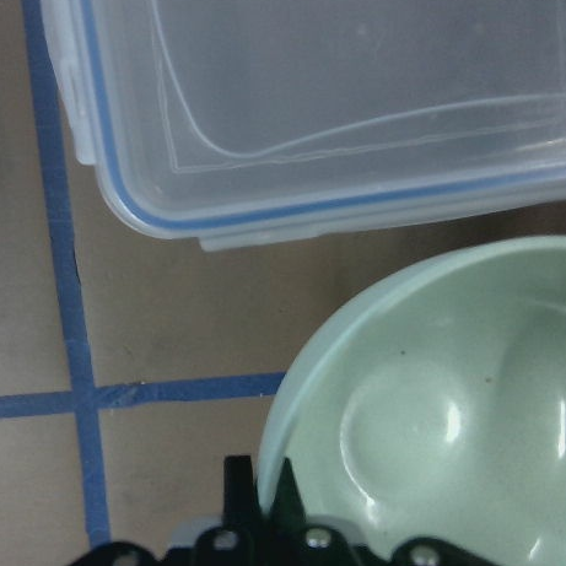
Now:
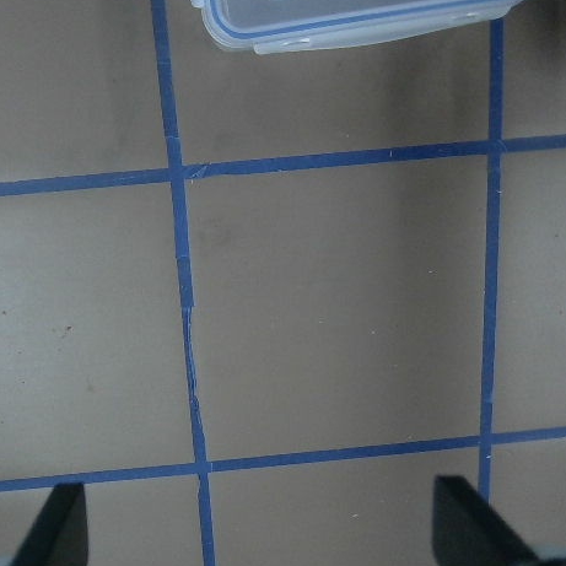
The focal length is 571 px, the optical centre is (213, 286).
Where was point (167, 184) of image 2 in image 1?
[70, 417]
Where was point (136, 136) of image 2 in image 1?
[16, 341]
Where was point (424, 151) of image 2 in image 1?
hidden
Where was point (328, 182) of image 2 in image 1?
hidden
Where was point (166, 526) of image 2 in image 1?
out of view
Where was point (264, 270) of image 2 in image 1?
hidden
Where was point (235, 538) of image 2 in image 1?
out of view
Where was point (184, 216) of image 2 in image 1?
[99, 467]
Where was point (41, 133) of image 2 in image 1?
out of view
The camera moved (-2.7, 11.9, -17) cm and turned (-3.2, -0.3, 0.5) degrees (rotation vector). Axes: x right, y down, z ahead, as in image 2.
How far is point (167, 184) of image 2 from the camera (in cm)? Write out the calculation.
Match in image 1: (70, 417)
Lens distortion: small
With the camera's turn undone = (70, 417) rotated by (3.2, 0.3, -0.5) degrees = (76, 385)
Shift in y = 385 − 184 = 201 px
Pixels from centre = 385 − 286 = 99 px
Depth = (focal length × move down − pixels from centre × move ahead) ÷ shift = (571 × 11.9 − 99 × (-17)) ÷ 201 = (6794.9 − (-1683)) ÷ 201 = 8477.9 ÷ 201 = 42.2 cm
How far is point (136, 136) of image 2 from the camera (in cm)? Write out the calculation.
Match in image 1: (16, 341)
Lens distortion: small
With the camera's turn undone = (16, 341) rotated by (3.2, 0.3, -0.5) degrees = (20, 311)
Shift in y = 311 − 136 = 175 px
Pixels from centre = 311 − 286 = 25 px
Depth = (focal length × move down − pixels from centre × move ahead) ÷ shift = (571 × 11.9 − 25 × (-17)) ÷ 175 = (6794.9 − (-425)) ÷ 175 = 7219.9 ÷ 175 = 41.3 cm
